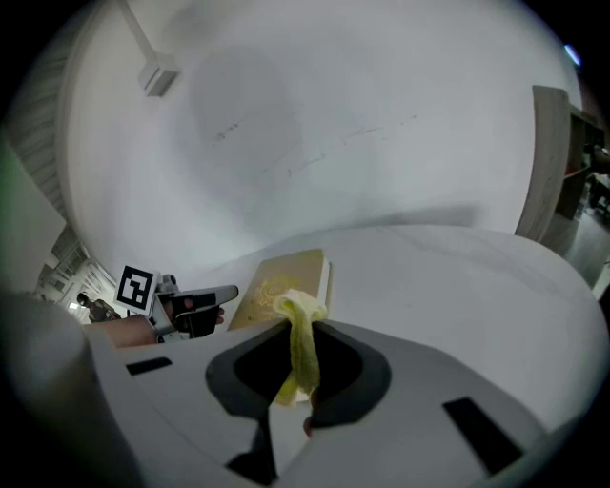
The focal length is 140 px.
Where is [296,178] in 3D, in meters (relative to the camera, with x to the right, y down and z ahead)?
(-0.018, -0.153, 0.309)

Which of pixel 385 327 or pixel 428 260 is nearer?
pixel 385 327

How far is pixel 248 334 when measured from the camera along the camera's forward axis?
74 mm

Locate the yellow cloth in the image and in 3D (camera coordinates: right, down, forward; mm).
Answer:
(303, 353), at (-1, 77, 90)

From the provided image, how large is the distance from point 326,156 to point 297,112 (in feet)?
0.35

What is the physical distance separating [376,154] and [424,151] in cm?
11.6

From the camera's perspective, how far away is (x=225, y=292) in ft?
0.71

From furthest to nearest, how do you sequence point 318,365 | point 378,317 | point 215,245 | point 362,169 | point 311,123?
1. point 215,245
2. point 362,169
3. point 311,123
4. point 378,317
5. point 318,365

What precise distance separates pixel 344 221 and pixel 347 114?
0.24 metres

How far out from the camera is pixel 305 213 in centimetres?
36.3

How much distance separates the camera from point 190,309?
0.17 m

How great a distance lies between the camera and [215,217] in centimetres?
39.3

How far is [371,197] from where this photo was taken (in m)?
0.32

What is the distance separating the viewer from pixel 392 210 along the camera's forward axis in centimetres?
32.7

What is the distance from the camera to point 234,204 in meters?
0.36

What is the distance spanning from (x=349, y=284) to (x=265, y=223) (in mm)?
278

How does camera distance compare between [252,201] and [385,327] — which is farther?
[252,201]

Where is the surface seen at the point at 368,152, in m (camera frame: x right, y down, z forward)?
(0.132, -0.196, 0.254)
